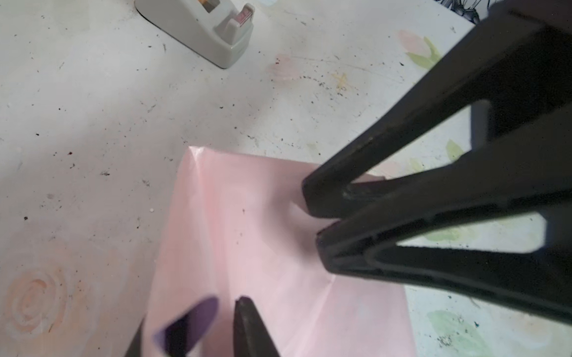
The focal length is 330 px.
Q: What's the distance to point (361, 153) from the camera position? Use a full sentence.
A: In camera coordinates, point (361, 153) has a depth of 121 mm.
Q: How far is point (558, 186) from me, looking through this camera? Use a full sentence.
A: From where the picture was taken, point (558, 186) is about 86 mm away.
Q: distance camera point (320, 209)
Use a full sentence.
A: The distance between the lens and point (320, 209) is 134 mm.
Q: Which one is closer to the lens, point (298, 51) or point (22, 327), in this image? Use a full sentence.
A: For point (298, 51) versus point (22, 327), closer to the camera is point (22, 327).
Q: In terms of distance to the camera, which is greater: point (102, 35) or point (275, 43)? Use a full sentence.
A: Checking point (102, 35) against point (275, 43), the farther from the camera turns out to be point (275, 43).
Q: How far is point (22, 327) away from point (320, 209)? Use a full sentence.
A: As the crow flies, point (22, 327) to point (320, 209) is 183 mm.
